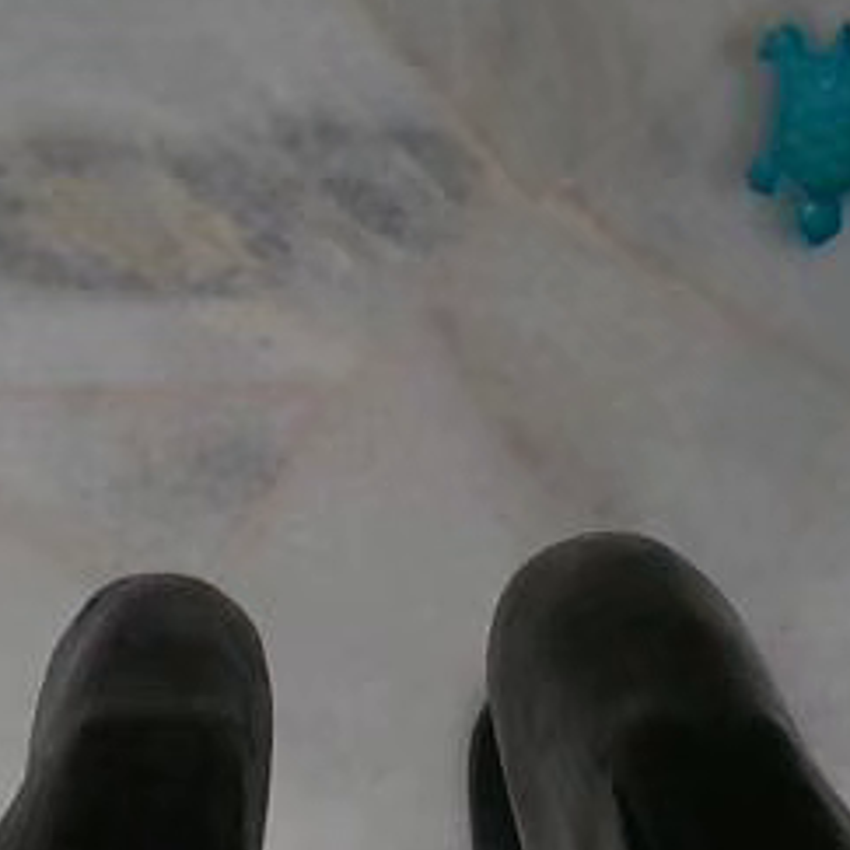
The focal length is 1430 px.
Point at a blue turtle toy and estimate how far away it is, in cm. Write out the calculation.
Pixel: (830, 96)
Opposite edges: (831, 234), (849, 25)
Size in the image = √((849 − 831)² + (234 − 25)²) = 210 px
Physical size ≈ 8.7 cm
Depth = focal length × physical size ÷ size in the image = 1430 × 8.7 ÷ 210 = 59.2 cm
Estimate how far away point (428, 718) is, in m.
0.642
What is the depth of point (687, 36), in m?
0.616
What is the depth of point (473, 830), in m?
0.640
